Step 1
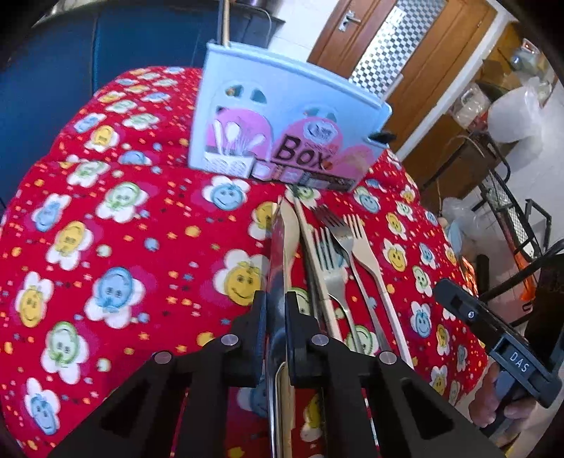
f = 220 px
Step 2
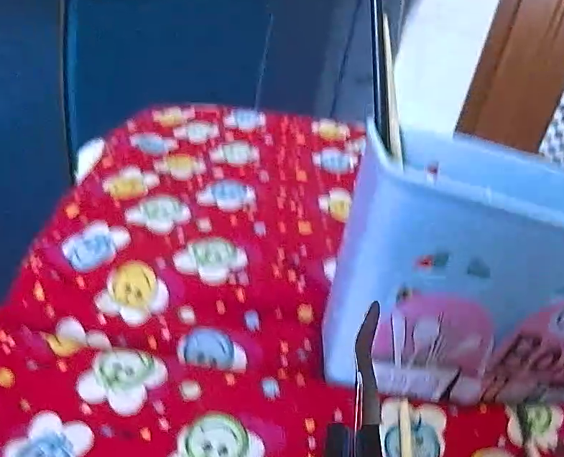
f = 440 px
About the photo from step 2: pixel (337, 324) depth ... 200 mm
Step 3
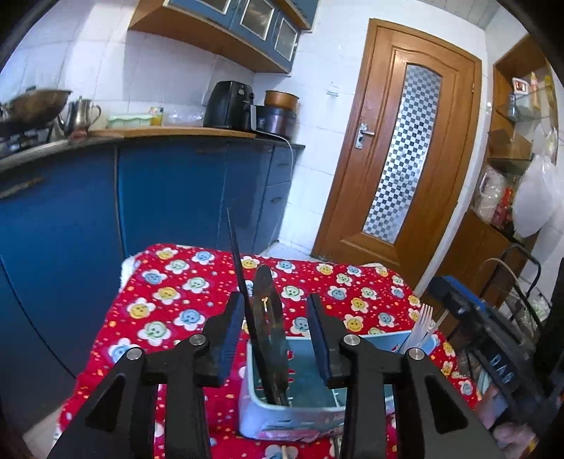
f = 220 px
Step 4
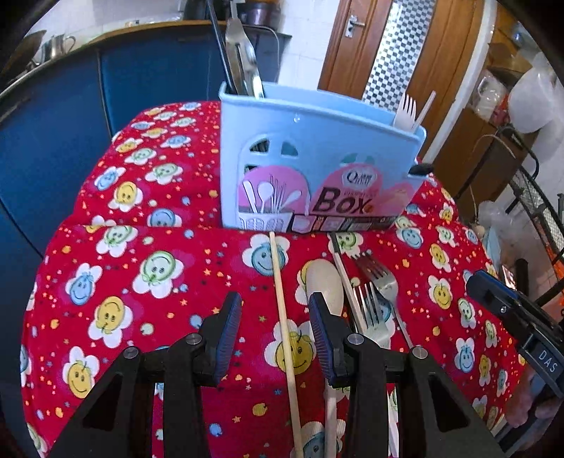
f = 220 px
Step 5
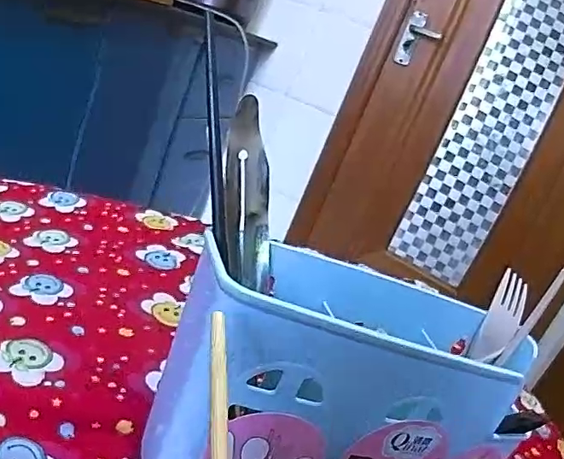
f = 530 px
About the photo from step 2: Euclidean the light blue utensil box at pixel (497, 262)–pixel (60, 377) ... 196 mm
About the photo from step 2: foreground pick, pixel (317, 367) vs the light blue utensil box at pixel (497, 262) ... the light blue utensil box at pixel (497, 262)
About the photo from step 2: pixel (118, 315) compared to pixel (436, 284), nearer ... pixel (436, 284)
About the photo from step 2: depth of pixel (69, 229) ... 265 mm
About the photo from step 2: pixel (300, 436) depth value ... 172 mm
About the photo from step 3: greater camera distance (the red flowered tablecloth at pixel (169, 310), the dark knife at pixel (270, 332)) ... the red flowered tablecloth
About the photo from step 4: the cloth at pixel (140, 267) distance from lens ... 144 mm
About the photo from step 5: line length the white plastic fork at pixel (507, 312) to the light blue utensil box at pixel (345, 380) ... 139 mm
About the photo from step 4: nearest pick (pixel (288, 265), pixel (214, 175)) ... pixel (288, 265)
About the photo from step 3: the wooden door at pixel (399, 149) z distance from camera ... 1155 mm
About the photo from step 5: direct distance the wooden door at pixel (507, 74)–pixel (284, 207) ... 822 mm
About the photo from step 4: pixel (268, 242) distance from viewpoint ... 179 mm
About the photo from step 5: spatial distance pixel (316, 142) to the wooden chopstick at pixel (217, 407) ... 1529 mm
